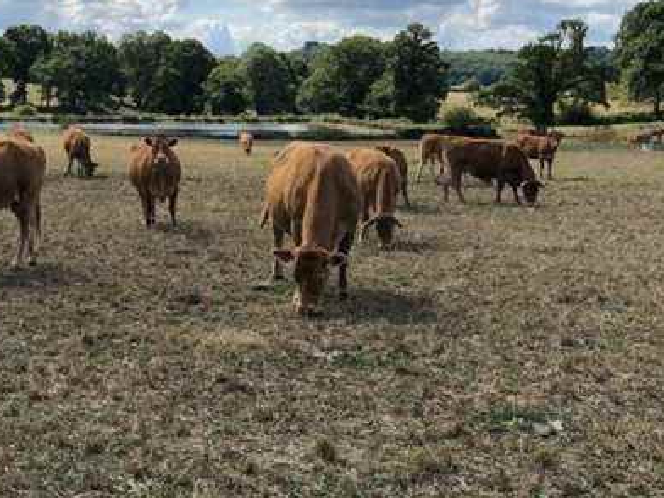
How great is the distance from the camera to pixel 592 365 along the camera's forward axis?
32.2ft

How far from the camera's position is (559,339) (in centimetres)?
1081

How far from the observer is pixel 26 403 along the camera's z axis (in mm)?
7753

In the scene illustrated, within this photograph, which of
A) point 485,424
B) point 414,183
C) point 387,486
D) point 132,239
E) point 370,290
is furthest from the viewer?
point 414,183

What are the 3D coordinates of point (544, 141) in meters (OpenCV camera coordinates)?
(7.89, -4.05, 32.69)

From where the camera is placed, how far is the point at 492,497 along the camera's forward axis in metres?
6.49

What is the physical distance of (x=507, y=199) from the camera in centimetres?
2669

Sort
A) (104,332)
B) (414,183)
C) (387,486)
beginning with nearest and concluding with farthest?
(387,486)
(104,332)
(414,183)

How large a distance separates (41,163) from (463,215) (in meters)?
11.3

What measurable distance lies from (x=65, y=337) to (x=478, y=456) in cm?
516

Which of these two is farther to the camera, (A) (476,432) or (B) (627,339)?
(B) (627,339)

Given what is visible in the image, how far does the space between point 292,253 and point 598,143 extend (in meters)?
55.0

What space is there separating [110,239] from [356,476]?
11265 mm

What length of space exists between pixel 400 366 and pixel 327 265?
6.79ft

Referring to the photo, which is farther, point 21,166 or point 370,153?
point 370,153

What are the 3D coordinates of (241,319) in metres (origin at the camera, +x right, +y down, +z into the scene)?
(-1.19, 0.92, 11.07)

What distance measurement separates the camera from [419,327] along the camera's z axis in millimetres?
11060

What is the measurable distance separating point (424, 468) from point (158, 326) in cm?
478

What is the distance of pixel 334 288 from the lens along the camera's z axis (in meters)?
13.0

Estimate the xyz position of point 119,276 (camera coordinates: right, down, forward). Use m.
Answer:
(-3.41, 0.45, 13.36)

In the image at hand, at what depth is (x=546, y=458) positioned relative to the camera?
7.14m

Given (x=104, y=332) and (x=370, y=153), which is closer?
(x=104, y=332)

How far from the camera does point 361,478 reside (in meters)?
6.66
